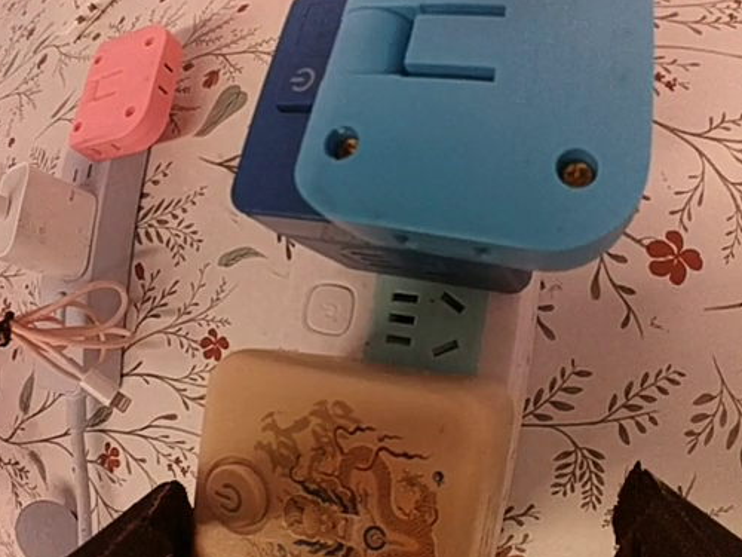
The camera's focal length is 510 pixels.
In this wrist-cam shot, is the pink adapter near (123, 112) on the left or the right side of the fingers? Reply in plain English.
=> The pink adapter near (123, 112) lies to the gripper's left.
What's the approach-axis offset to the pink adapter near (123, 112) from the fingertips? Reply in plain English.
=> Counting only the direction the gripper points, the pink adapter near (123, 112) is ahead of the jaw tips by 144 millimetres.
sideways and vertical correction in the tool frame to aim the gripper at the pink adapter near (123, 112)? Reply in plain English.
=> To line the gripper up with the pink adapter near (123, 112) in its own frame, it should move 124 millimetres left and 61 millimetres up.
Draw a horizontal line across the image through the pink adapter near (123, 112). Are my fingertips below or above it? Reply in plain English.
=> In the image, the fingertips are below the pink adapter near (123, 112).
